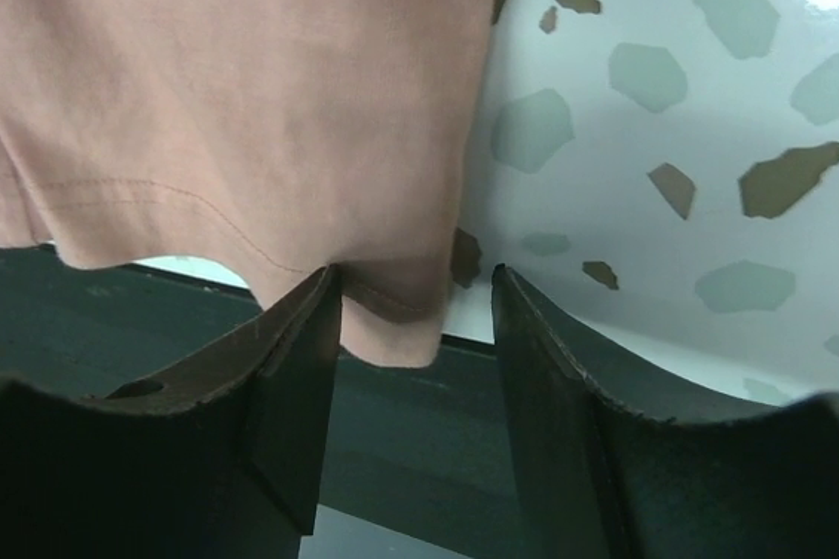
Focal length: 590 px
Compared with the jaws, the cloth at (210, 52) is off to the left.
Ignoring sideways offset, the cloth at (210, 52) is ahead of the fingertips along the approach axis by 3.1 centimeters.
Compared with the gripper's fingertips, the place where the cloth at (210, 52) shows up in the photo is higher.
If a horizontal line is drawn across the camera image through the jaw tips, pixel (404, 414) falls below it.
